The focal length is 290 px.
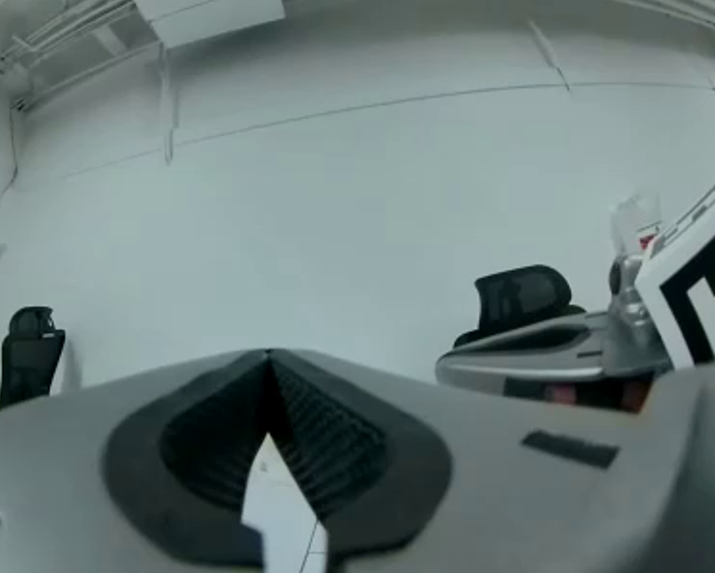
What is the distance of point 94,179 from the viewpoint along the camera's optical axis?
1.238m

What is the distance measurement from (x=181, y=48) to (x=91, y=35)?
0.745m

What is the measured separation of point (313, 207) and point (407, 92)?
2.821 ft

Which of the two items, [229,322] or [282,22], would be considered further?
[282,22]

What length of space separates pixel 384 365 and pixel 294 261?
60.8 centimetres

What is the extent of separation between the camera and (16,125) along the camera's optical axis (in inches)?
41.29

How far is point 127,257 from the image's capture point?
1245 millimetres

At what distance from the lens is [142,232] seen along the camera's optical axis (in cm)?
125.9

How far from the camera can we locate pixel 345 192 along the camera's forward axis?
4.442 ft

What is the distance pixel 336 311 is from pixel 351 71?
4.391 ft

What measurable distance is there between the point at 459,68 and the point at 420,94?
1.158ft

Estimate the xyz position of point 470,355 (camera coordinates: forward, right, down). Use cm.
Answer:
(18.9, 7.0, 4.4)

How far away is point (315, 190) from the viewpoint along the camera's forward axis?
4.411 feet

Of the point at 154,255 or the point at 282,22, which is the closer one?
the point at 154,255

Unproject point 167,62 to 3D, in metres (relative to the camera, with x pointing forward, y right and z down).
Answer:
(1.229, -1.182, -1.461)

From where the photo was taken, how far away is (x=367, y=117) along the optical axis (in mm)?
1386

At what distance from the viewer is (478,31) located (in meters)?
1.487

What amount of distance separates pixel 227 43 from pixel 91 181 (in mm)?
1369

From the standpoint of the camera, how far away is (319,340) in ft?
4.303

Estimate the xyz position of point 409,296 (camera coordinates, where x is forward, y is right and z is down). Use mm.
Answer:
(1350, 229, 44)
